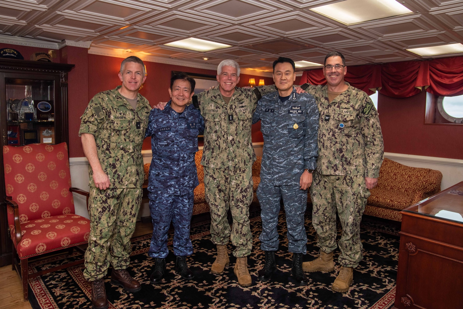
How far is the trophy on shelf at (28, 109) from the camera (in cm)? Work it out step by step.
Opposite edges: (26, 99), (26, 120)
Physical size ≈ 25.0 cm
Size in the image = 120 - 99 = 21 px
Focal length ≈ 330 px
Distance from the camera = focal length × physical size / size in the image = 330 × 25.0 / 21 = 392.9 cm
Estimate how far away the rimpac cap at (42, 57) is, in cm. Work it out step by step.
Opposite edges: (30, 57), (52, 59)
Physical size ≈ 26.5 cm
Size in the image = √((52 - 30)² + (59 - 57)²) = 22 px
Distance from the camera = focal length × physical size / size in the image = 330 × 26.5 / 22 = 397.5 cm
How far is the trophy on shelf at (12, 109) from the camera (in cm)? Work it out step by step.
Opposite edges: (15, 99), (12, 120)
Physical size ≈ 24.8 cm
Size in the image = √((15 - 12)² + (120 - 99)²) = 21 px
Distance from the camera = focal length × physical size / size in the image = 330 × 24.8 / 21 = 389.7 cm
